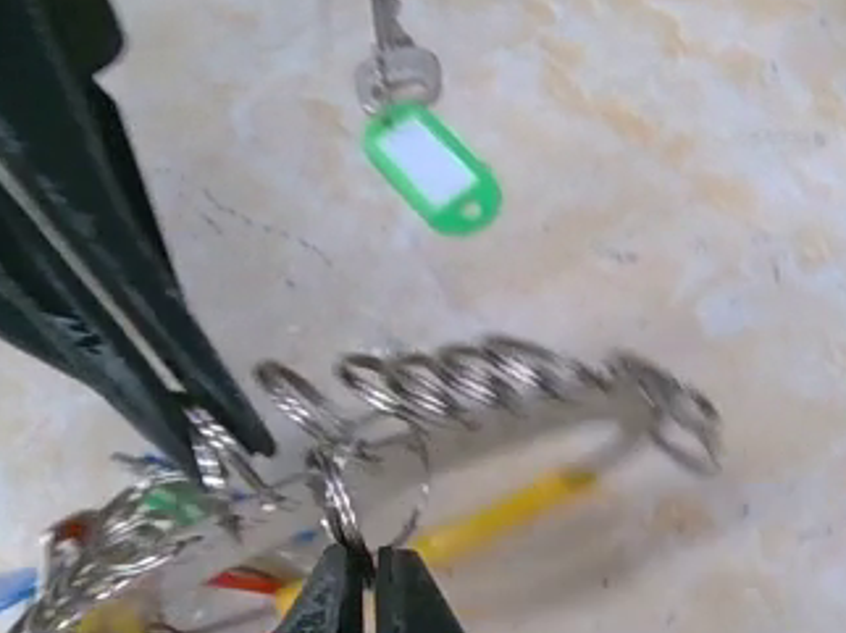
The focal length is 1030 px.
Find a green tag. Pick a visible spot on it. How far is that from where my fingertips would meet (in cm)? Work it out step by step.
Where the fingertips would meet: pixel (381, 568), depth ≈ 14.9 cm
Green tag: pixel (440, 177), depth ≈ 28.6 cm
Forward = object depth − fingertip depth = 28.6 − 14.9 = 13.7 cm
Right of the fingertips ≈ 1.3 cm
Down from the fingertips ≈ -9.0 cm
Straight-line distance = √(forward² + right² + down²) = √(13.7² + 1.3² + (-9.0)²) = 16.4 cm
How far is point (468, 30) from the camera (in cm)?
30.3
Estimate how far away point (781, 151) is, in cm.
27.0
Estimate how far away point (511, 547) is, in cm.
24.4
